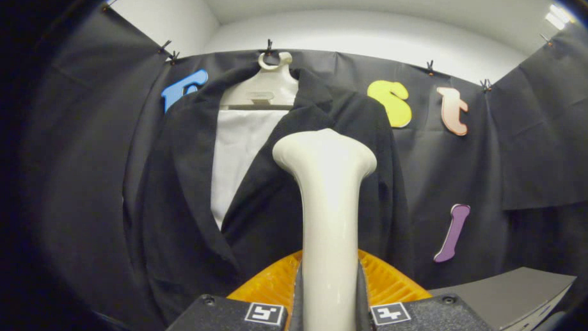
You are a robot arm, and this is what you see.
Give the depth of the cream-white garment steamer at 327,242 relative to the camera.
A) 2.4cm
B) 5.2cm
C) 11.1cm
C)
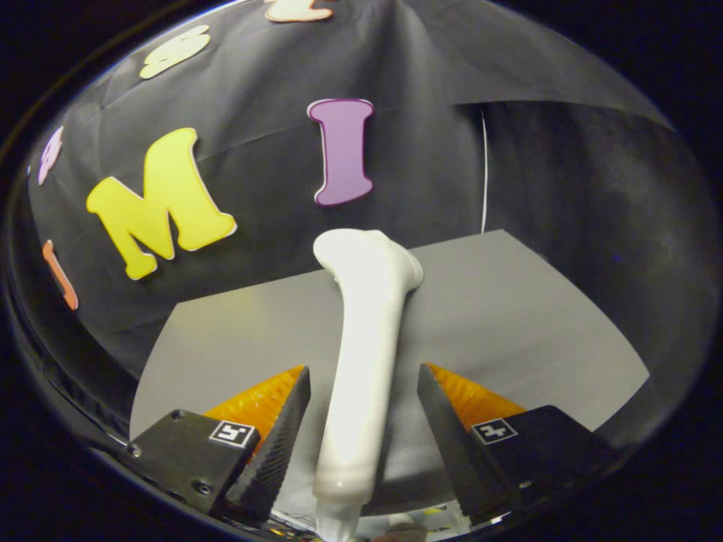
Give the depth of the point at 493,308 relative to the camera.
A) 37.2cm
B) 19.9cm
B)
